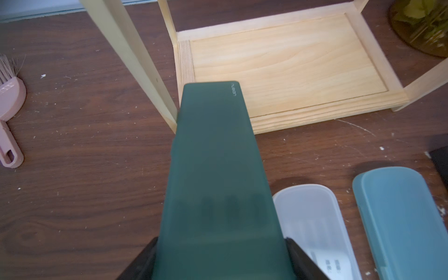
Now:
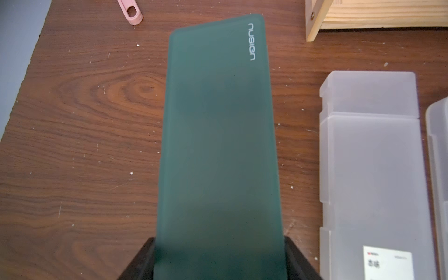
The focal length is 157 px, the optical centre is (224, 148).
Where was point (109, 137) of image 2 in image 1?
out of view
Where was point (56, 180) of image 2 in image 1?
out of view
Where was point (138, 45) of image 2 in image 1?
[19, 188]
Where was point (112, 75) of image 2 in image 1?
out of view
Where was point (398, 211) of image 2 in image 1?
out of view
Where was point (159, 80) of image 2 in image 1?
[42, 223]
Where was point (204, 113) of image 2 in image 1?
out of view
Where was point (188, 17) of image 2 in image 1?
[70, 149]
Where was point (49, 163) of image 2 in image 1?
out of view
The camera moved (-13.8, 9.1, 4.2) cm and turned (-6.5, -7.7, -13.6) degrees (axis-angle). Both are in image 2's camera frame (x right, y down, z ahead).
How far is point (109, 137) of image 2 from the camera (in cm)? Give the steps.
In image 1: out of view, so can't triangulate
Depth ≈ 18.9 cm
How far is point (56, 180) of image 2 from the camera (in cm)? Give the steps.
In image 1: out of view, so can't triangulate
Depth ≈ 18.4 cm
